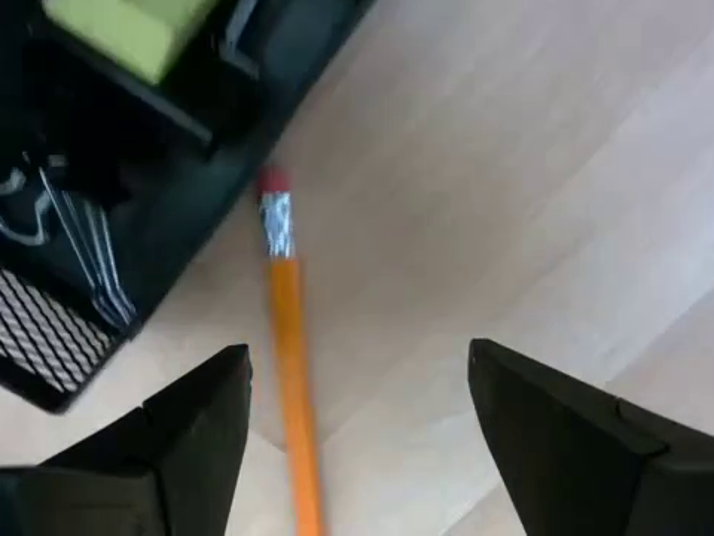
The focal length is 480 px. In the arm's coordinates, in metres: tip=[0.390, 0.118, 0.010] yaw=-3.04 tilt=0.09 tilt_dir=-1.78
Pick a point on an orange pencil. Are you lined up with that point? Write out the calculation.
Orange pencil: at (284, 358)
Going straight down, the gripper lands at: (351, 338)
Error right in the picture ≈ -0.017 m
Error up in the picture ≈ -0.004 m
Picture right, in the arm's axes = (cos(yaw), sin(yaw)) = (cos(-3.04), sin(-3.04)) = (-0.995, -0.101)
Picture up, in the arm's axes = (-sin(yaw), cos(yaw)) = (0.101, -0.995)
Move = error right × picture right + error up × picture up = -0.017 × (-0.995, -0.101) + (-0.004) × (0.101, -0.995) = (0.017, 0.006) m
Goal = tip + move = (0.390, 0.118) + (0.017, 0.006) = (0.407, 0.124) m
Length of the move = √(0.017² + 0.006²) = 0.018 m
Lined up (within 0.02 m)? 0.018 < 0.02, so yes
